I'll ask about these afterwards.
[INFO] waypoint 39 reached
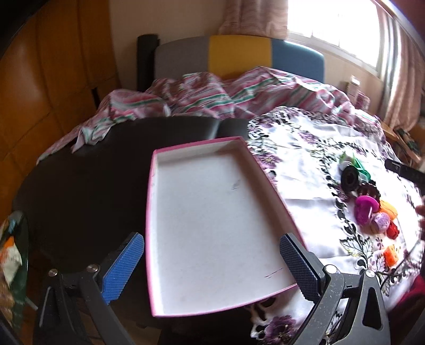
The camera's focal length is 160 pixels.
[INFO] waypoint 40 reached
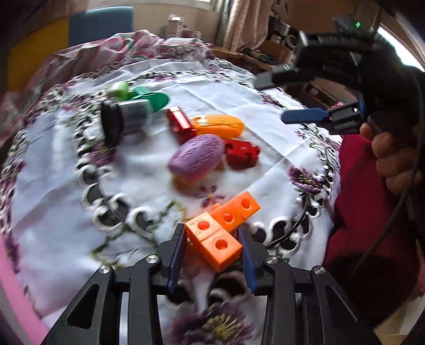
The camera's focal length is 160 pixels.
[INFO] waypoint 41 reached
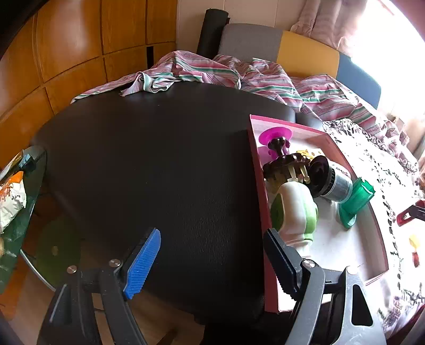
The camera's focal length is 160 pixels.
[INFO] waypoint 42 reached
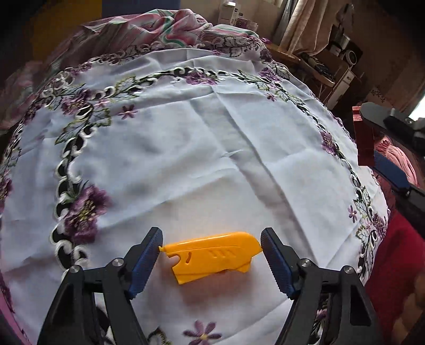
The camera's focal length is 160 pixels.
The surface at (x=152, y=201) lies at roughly 5.5 in from the camera.
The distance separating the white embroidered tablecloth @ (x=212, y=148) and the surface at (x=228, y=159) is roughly 0.9 in.
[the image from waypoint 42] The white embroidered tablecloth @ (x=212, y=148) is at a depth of 7.2 in.
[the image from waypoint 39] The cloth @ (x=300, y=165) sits 12.9 in from the camera.
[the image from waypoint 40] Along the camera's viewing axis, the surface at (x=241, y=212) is 4.9 in out.
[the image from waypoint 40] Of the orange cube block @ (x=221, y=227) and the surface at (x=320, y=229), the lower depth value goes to the orange cube block @ (x=221, y=227).
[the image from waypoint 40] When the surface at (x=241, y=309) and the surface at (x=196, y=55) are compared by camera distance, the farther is the surface at (x=196, y=55).
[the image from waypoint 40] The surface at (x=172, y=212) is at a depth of 5.6 in.
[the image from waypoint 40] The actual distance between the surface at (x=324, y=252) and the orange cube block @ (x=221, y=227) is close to 5.4 in.
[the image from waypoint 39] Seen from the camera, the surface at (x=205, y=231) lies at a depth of 8.8 in.
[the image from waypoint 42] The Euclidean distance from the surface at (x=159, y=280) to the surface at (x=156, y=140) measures 5.6 in.
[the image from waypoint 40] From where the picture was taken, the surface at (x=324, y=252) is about 5.6 in away.
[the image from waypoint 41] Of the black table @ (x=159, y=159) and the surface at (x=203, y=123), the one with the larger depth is the surface at (x=203, y=123).
